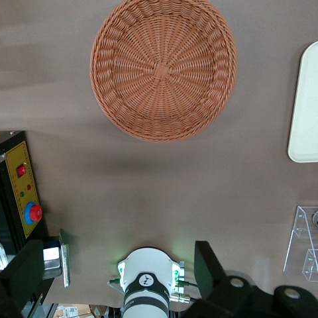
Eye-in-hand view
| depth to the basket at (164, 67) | 21.8 in |
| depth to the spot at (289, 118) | 23.8 in |
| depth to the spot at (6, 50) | 21.8 in |
